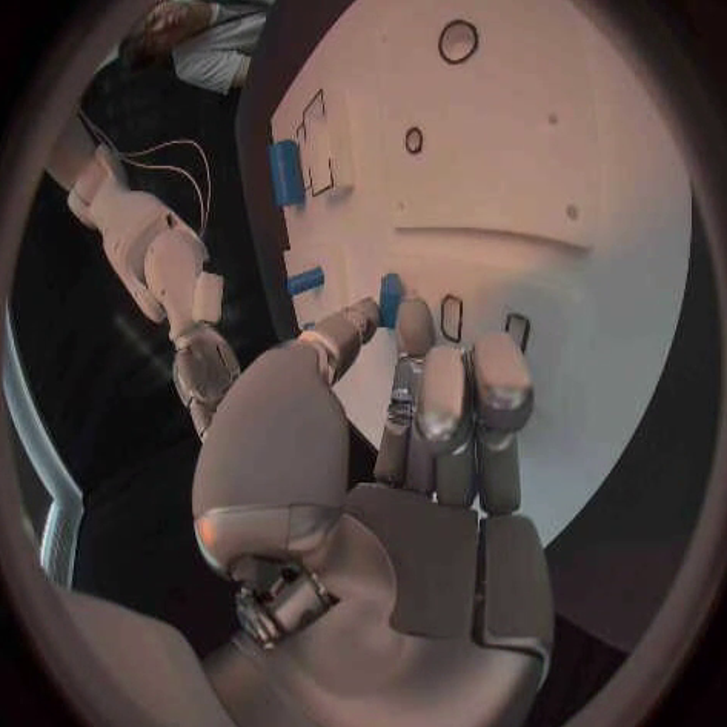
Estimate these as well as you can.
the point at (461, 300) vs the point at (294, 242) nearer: The point at (461, 300)
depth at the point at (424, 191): 9.7 cm
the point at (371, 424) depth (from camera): 26.8 cm
